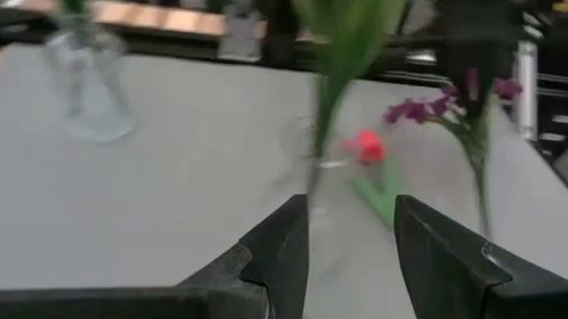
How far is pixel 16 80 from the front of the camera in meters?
0.455

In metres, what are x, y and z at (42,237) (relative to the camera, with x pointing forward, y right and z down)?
(0.312, -0.191, 0.062)

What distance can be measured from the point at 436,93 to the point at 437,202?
24.7 centimetres

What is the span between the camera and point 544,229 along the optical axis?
390mm

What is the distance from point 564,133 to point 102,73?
0.775 meters

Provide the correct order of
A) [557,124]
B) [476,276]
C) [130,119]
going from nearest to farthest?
[476,276], [130,119], [557,124]

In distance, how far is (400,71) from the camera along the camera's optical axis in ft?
1.924

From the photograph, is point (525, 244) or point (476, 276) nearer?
point (476, 276)

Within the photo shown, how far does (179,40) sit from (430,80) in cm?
40.2

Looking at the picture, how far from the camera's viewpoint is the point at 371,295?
307 millimetres

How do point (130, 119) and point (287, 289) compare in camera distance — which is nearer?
point (287, 289)

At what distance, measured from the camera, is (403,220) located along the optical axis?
0.309 ft

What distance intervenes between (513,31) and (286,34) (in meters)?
0.316

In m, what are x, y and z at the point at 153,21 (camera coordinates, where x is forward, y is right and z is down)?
(0.618, -0.212, -0.227)

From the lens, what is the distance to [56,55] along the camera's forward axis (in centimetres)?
35.1

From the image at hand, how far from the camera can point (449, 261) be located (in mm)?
68

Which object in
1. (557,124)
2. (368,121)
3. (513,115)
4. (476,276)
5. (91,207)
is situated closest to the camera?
(476,276)

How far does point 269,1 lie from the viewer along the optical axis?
0.501 metres

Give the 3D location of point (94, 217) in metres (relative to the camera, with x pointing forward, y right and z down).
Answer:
(0.332, -0.161, 0.049)

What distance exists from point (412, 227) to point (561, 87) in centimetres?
74.1

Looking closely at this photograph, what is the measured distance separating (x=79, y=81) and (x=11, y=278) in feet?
0.578

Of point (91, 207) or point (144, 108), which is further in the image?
point (144, 108)

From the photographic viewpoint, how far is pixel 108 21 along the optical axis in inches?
21.88
